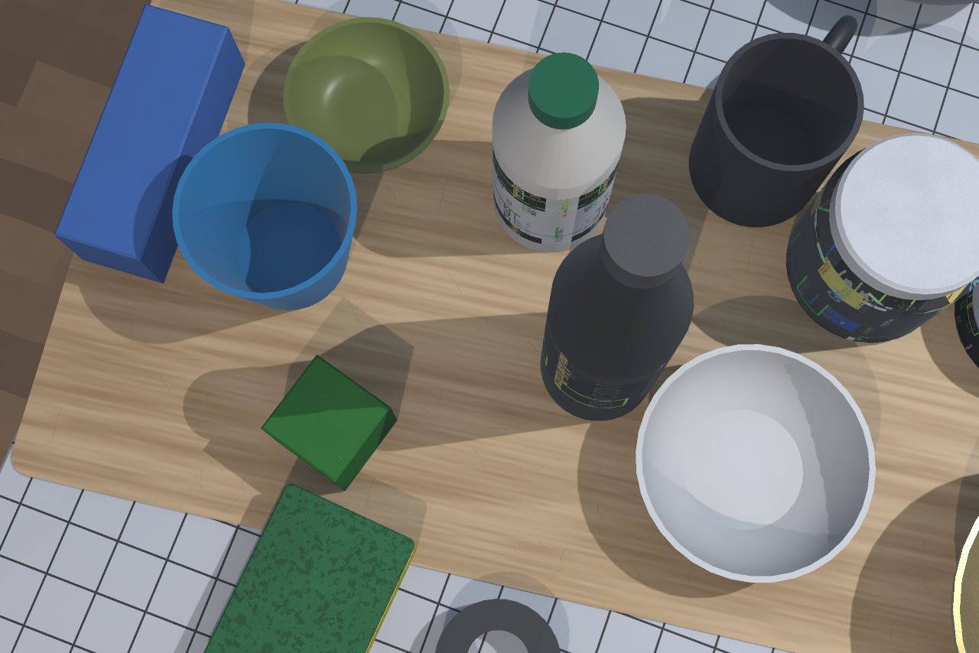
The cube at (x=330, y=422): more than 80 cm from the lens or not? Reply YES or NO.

NO

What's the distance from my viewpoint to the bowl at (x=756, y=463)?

about 65.3 cm

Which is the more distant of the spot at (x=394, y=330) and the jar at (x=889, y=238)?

the spot at (x=394, y=330)

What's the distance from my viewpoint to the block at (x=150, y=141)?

about 64.8 cm

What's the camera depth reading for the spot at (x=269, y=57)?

about 71.0 cm

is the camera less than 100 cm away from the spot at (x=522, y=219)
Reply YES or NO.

YES

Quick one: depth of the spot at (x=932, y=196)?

about 58.7 cm

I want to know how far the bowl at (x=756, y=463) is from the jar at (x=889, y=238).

about 13.8 cm

